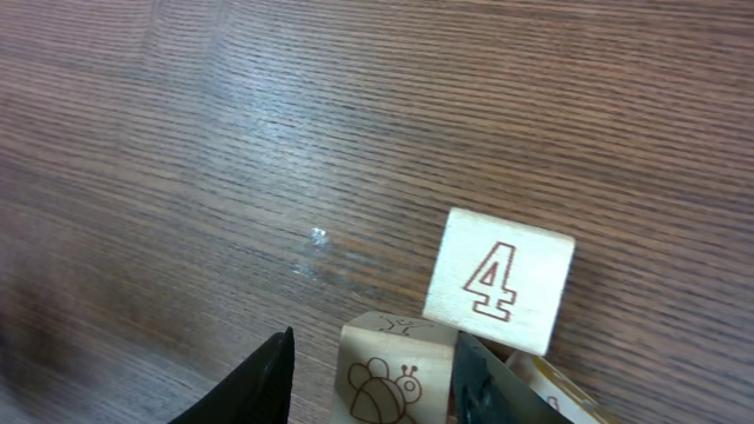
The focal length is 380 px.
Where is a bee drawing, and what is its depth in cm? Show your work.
Position in the image: (383, 396)
Opposite edges: (356, 390), (421, 390)
Size in the image = 421 - 356 = 65 px
True size ~ 1.6 cm
Distance = focal length * true size / size in the image = 380 * 1.6 / 65 = 9.4 cm
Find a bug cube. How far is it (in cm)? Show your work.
Position in the image: (396, 348)
Opposite edges: (337, 365), (450, 378)
Size in the image = sqrt((450 - 337)**2 + (378 - 365)**2) = 114 px
True size ~ 2.9 cm
Distance = focal length * true size / size in the image = 380 * 2.9 / 114 = 9.7 cm
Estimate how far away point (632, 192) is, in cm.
11.3
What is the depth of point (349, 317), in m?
0.133
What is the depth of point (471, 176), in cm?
12.6
